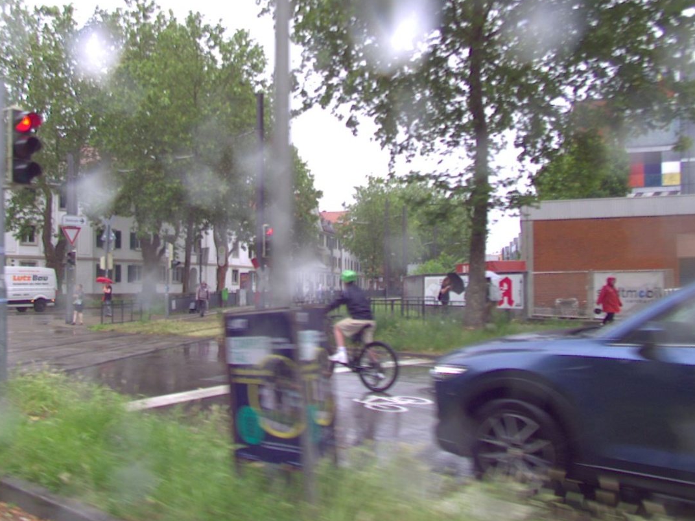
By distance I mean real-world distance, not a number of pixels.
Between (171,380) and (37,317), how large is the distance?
1192 centimetres

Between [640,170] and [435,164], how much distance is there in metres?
41.7

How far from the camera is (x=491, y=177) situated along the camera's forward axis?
14795 millimetres

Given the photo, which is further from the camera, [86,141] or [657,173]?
[657,173]

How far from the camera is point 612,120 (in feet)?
59.9

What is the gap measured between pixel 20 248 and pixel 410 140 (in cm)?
3993

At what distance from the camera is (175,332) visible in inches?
748

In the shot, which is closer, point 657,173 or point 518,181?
point 518,181

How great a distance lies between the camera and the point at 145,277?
46.8 metres

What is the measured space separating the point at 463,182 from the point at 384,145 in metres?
4.34

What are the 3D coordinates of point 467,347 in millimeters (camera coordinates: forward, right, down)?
(5032, 883, 644)

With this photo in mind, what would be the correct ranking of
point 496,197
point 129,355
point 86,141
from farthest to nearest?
point 86,141 → point 496,197 → point 129,355

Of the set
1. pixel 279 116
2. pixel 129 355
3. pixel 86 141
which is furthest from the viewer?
pixel 86 141

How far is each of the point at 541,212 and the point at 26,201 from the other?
30894 millimetres

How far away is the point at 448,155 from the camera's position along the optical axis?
16.1 meters

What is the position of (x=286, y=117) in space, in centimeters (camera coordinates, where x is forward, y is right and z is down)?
(370, -35, -79)

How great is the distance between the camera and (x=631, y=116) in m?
19.4

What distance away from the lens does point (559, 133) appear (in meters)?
21.1

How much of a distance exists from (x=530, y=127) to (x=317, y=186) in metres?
39.7

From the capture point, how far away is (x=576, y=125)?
19.9 meters

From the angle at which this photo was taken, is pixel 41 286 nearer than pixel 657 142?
Yes

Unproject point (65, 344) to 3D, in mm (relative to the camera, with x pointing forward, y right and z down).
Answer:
(14921, -6854, 1977)

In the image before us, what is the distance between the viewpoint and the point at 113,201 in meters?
30.9
